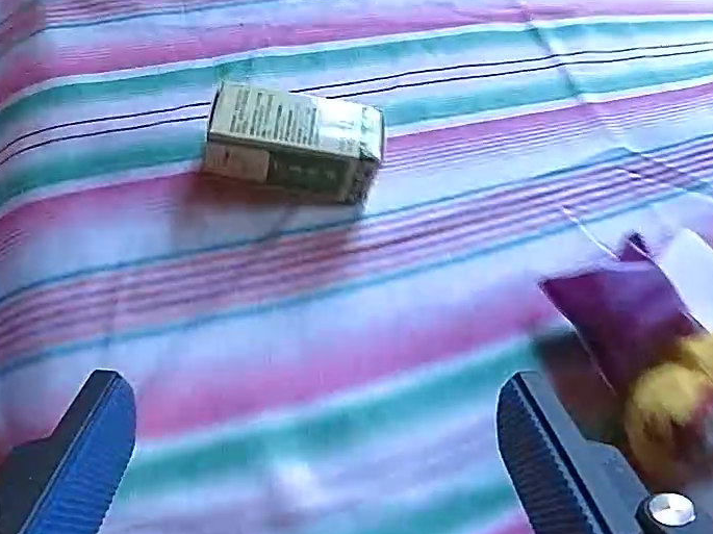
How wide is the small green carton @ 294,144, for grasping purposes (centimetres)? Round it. Something like 4 centimetres.
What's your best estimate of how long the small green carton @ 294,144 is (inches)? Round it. Around 3 inches, longest side.
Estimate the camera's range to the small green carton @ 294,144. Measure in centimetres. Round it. Its depth is about 25 centimetres.
